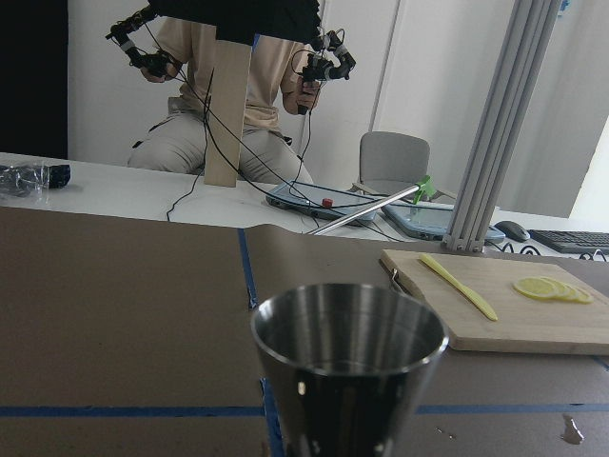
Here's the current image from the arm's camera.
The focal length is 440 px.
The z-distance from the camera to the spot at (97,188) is 1.099 meters.
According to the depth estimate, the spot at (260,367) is 0.401 meters from the camera.
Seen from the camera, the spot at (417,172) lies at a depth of 2.419 meters.
